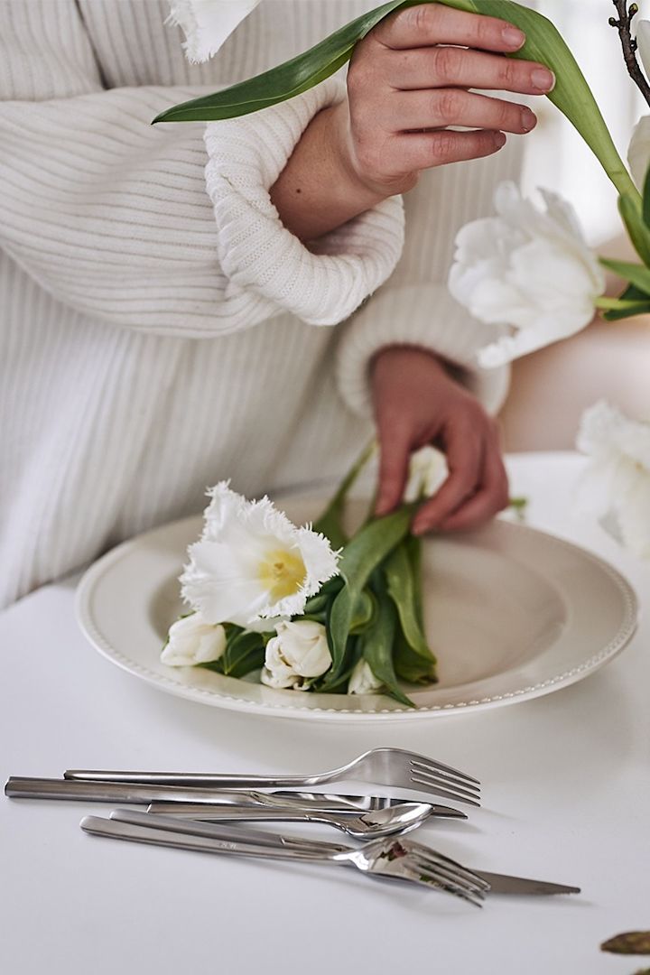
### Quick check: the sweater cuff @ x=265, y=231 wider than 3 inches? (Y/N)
Y

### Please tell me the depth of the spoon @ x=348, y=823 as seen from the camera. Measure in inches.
About 25.8 inches

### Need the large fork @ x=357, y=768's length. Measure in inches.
About 7.3 inches

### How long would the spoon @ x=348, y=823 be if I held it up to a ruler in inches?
About 5.5 inches

